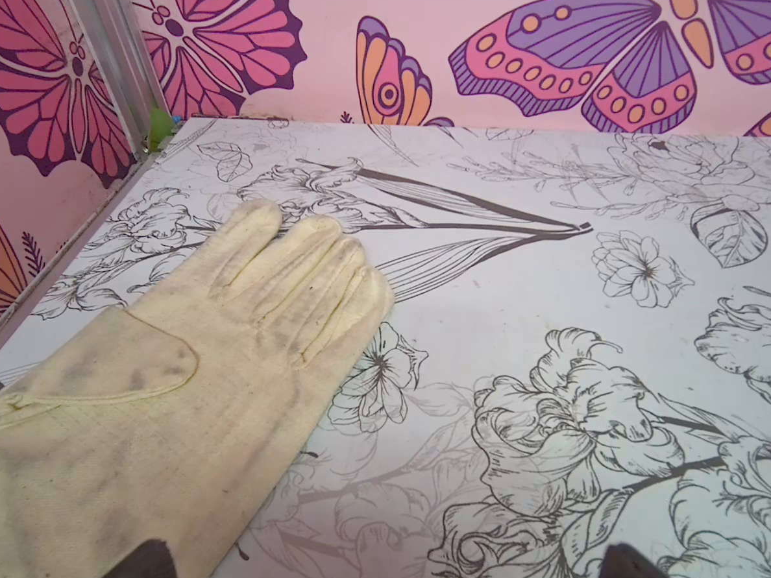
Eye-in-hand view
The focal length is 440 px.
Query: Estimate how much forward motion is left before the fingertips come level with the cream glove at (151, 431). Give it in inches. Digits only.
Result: 3.6
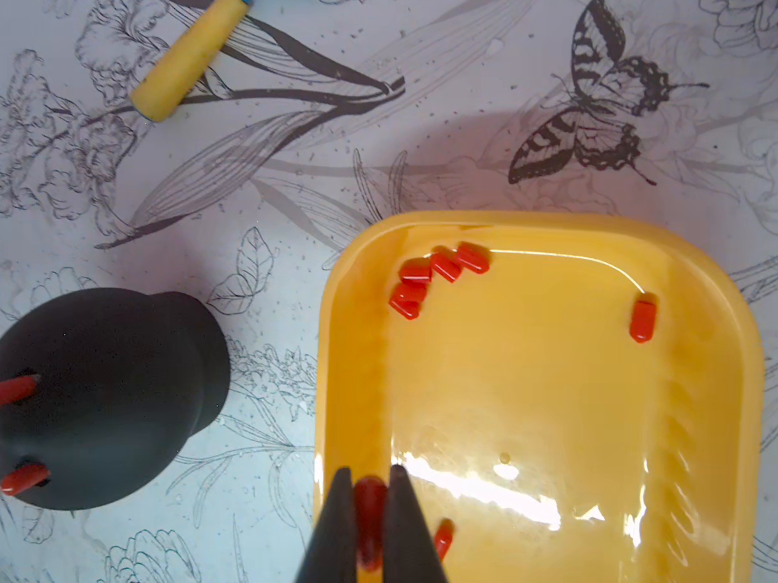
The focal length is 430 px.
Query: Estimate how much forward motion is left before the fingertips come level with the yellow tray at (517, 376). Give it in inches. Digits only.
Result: 4.6
